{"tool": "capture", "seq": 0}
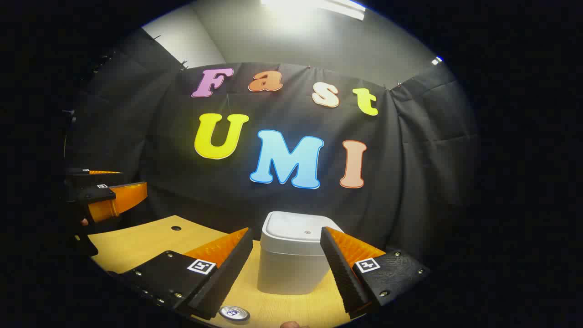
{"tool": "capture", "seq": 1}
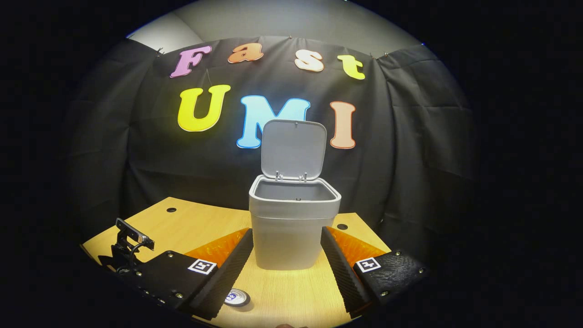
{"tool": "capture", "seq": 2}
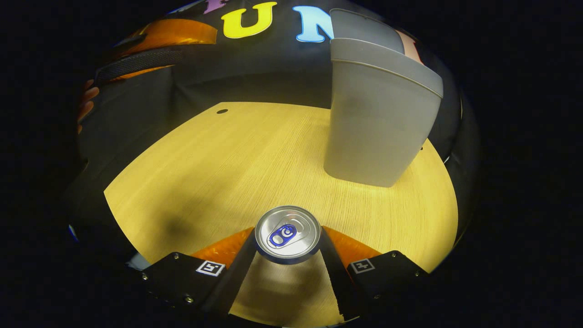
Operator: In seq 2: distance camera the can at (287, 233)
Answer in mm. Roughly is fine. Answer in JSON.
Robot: {"estimate_mm": 122}
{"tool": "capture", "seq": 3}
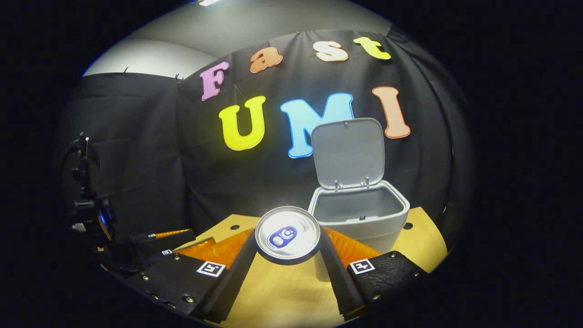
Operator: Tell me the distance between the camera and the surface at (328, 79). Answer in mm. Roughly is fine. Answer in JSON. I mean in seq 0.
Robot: {"estimate_mm": 781}
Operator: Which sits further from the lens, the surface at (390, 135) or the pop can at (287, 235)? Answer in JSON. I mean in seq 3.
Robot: {"estimate": "surface at (390, 135)"}
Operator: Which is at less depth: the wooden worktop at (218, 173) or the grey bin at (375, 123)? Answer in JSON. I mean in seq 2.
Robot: {"estimate": "grey bin"}
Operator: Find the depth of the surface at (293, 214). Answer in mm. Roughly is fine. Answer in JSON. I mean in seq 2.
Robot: {"estimate_mm": 134}
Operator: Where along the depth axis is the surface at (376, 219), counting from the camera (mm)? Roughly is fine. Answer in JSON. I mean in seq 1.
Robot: {"estimate_mm": 805}
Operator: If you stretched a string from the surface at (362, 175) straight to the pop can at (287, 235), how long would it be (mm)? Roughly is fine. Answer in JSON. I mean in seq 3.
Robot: {"estimate_mm": 310}
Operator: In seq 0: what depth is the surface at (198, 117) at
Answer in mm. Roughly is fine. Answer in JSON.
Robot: {"estimate_mm": 658}
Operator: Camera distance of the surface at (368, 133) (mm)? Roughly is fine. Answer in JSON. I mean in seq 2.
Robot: {"estimate_mm": 195}
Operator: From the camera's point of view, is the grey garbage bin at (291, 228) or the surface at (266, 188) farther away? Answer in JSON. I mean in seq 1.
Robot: {"estimate": "surface at (266, 188)"}
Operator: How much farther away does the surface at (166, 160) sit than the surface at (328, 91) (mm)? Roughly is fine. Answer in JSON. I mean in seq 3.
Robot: {"estimate_mm": 142}
